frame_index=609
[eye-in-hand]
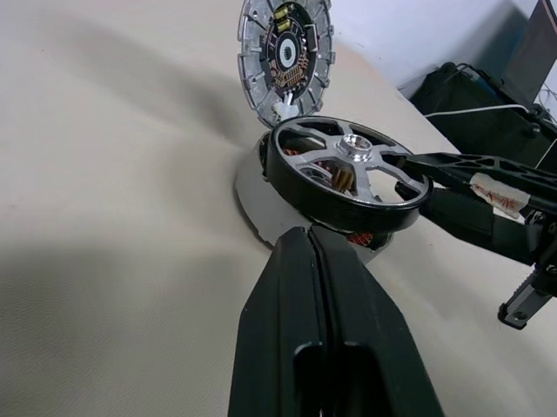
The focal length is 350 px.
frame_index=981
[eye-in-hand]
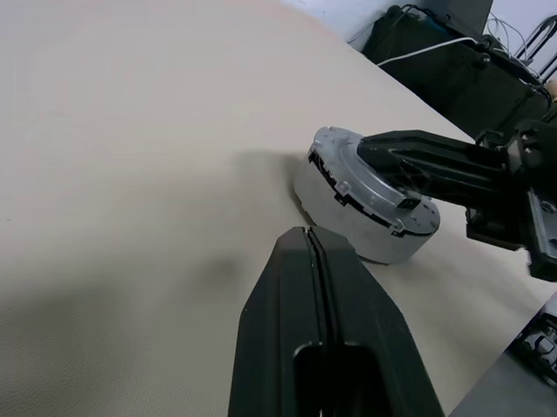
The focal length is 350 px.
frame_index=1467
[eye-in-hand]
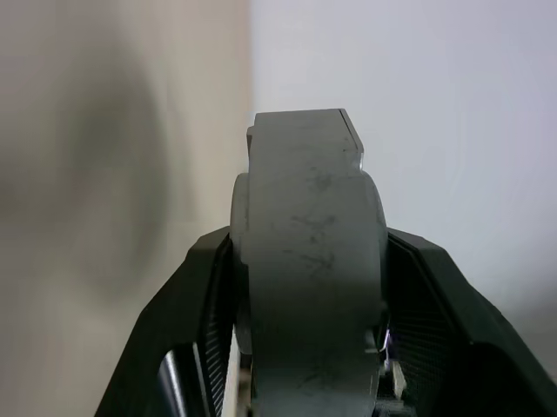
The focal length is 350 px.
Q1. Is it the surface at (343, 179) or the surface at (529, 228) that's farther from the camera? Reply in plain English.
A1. When the surface at (343, 179) and the surface at (529, 228) are compared by camera distance, the farther is the surface at (529, 228).

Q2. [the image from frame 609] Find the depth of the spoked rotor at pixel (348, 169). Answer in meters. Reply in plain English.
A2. The depth of the spoked rotor at pixel (348, 169) is 0.161 m.

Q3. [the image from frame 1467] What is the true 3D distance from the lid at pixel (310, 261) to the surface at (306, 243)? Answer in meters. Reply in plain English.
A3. The lid at pixel (310, 261) and the surface at (306, 243) are 0.004 m apart.

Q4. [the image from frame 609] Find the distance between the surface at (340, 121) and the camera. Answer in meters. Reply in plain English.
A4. The camera's distance to the surface at (340, 121) comes out to 0.203 m.

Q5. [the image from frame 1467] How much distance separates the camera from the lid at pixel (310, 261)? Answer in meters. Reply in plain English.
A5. The lid at pixel (310, 261) sits 0.075 m from the camera.

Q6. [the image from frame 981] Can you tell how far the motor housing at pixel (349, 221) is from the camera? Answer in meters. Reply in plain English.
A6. The motor housing at pixel (349, 221) sits 0.192 m from the camera.

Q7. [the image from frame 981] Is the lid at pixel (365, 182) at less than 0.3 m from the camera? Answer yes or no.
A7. Yes

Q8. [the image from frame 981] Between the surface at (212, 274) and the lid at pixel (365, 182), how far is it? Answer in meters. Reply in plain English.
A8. From the lid at pixel (365, 182) to the surface at (212, 274) it is 0.094 m.

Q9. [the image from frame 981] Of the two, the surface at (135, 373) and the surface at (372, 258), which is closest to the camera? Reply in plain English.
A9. Of the surface at (135, 373) and the surface at (372, 258), the shallower in depth is the surface at (135, 373).

